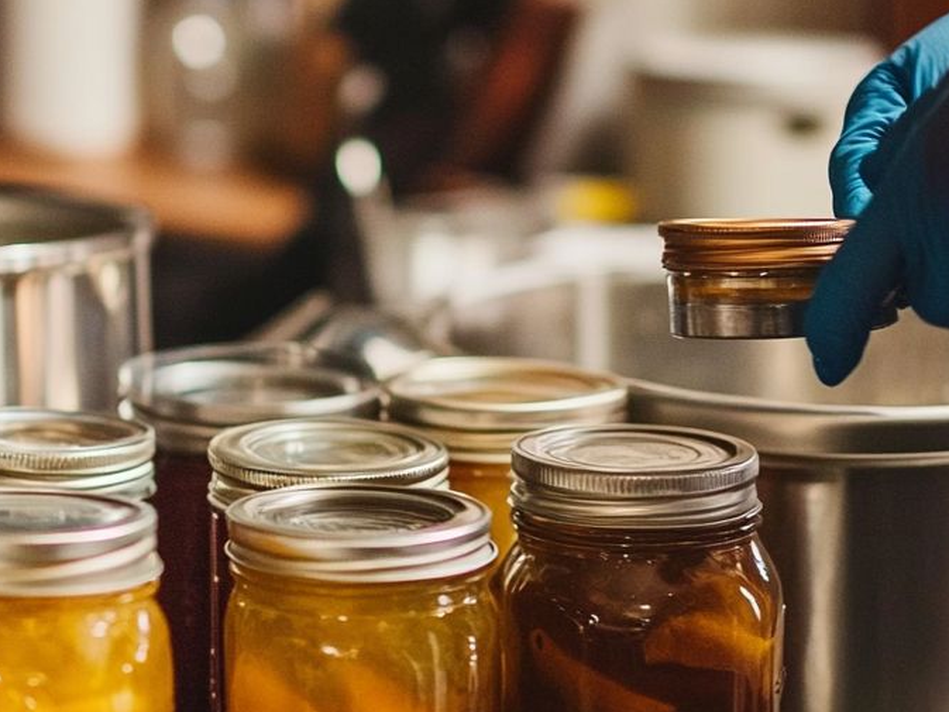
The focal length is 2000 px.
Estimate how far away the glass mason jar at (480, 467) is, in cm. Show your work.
Endpoints: (384, 383), (512, 543)
Actual size ≈ 10.2 cm
Apparent size = sqrt((512 - 384)^2 + (543 - 383)^2) = 205 px
Depth = focal length * actual size / apparent size = 2000 * 10.2 / 205 = 99.5 cm
